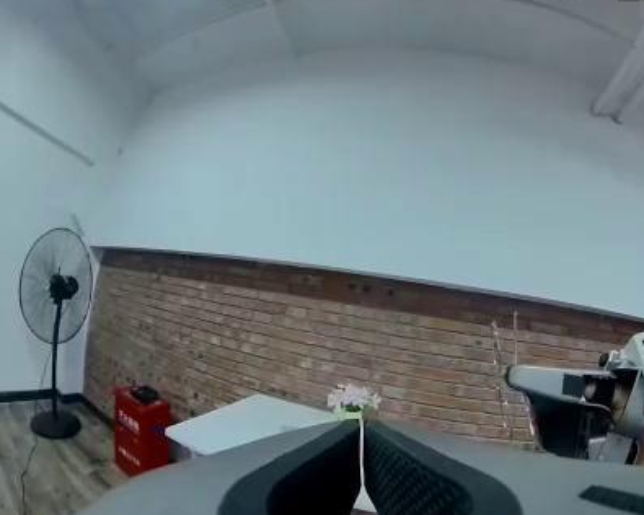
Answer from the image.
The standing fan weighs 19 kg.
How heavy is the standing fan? 19 kg
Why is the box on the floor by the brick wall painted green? It's red, not green.
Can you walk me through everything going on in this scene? A gripper at the bottom of the view holds the stem of a pale pink-white flower, with a white surface behind it and part of another robotic device on the right. In the background, a black standing fan and a red box sit on a wood-look floor. The wall is brick along its lower part and plain white above.
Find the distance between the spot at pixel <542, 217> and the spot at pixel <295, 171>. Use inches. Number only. 49.0
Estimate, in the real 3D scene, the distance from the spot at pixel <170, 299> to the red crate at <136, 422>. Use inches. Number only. 30.7
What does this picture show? It shows a gripper's view of a flower between its dark fingers in a room with a brick and white wall, a fan and a red box.
